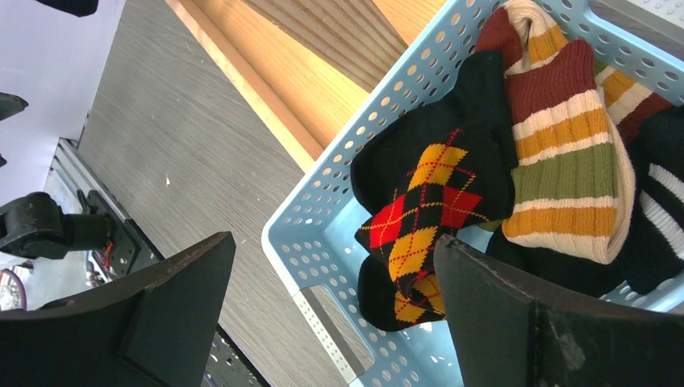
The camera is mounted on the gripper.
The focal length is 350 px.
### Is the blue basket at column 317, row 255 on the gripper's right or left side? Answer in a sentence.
To reach the blue basket at column 317, row 255, the hand has to go left.

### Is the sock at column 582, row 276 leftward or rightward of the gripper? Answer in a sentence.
With respect to the fingers, the sock at column 582, row 276 is located on the right.

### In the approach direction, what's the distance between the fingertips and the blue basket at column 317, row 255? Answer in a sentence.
Measured along the approach axis, the fingertips are short of the blue basket at column 317, row 255 by 90 mm.

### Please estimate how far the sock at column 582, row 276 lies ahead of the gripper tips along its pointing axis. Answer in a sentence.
The gripper's remaining advance to be level with the sock at column 582, row 276 is 28 mm.

